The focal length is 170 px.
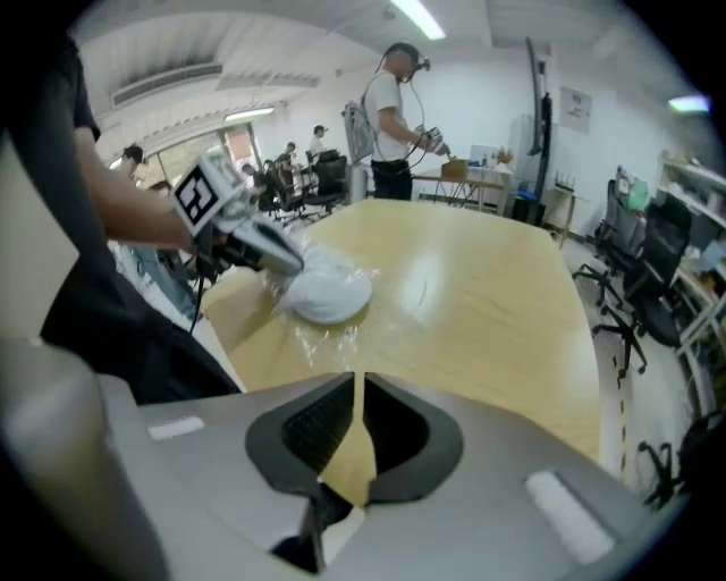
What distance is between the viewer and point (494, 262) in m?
0.24

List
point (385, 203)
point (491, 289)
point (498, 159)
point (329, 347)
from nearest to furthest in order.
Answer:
point (329, 347) < point (491, 289) < point (385, 203) < point (498, 159)

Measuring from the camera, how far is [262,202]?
246.8 centimetres

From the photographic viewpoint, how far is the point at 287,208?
237.2 centimetres

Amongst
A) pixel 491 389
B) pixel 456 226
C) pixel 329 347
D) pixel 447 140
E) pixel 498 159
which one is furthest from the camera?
pixel 447 140

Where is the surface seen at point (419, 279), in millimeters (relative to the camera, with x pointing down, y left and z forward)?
(-12, -79, 229)

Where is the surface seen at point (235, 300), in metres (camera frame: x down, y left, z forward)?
(0.020, 0.209, 0.246)

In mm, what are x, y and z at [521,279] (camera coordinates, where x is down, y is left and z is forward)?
(-13, -237, 200)

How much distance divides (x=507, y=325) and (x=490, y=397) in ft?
0.29

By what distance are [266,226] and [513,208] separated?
2.47 m

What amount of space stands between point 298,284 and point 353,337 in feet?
0.32

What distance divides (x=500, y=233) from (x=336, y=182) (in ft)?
7.88

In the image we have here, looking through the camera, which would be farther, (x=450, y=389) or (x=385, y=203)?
(x=385, y=203)

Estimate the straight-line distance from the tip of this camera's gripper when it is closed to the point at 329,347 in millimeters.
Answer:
66

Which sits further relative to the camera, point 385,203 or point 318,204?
point 318,204

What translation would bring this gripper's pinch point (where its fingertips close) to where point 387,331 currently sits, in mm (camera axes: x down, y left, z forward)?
(-7, -34, 68)

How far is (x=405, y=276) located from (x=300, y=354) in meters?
0.17

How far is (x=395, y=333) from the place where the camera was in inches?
6.76

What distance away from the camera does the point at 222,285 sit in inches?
11.31

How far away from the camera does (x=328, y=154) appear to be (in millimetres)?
2120

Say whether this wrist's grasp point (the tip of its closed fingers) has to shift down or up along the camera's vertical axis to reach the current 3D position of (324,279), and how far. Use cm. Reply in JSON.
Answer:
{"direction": "up", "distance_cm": 6.4}

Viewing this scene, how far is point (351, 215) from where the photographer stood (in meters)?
0.48

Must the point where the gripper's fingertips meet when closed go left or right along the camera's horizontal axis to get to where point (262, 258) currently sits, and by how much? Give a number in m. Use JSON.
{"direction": "left", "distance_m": 0.115}

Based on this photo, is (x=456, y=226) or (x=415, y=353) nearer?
(x=415, y=353)

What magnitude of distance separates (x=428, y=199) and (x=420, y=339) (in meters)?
3.41

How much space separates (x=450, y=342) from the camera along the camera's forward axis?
15.3 cm

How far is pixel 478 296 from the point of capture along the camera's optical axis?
0.19m
